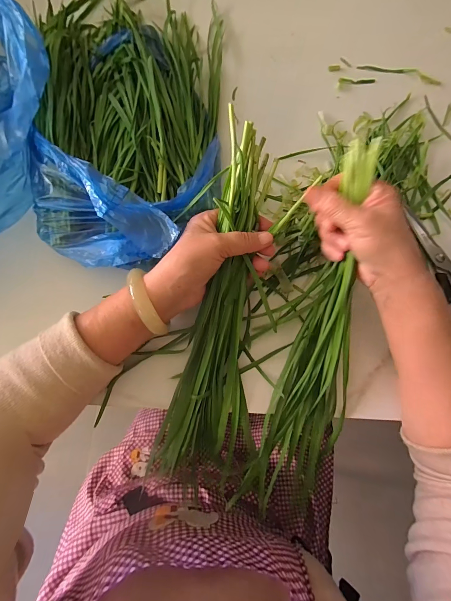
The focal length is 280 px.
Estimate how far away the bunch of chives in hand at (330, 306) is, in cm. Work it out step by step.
Edge pixels: (382, 138), (260, 508)
Actual size ≈ 40.8 cm
Size in the image = √((382 - 260)² + (508 - 138)²) = 390 px
Distance = focal length · actual size / size in the image = 280 · 40.8 / 390 = 29.3 cm
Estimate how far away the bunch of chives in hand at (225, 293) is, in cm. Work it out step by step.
Edge pixels: (252, 122), (170, 475)
Actual size ≈ 37.7 cm
Size in the image = √((252 - 170)² + (475 - 122)²) = 362 px
Distance = focal length · actual size / size in the image = 280 · 37.7 / 362 = 29.2 cm
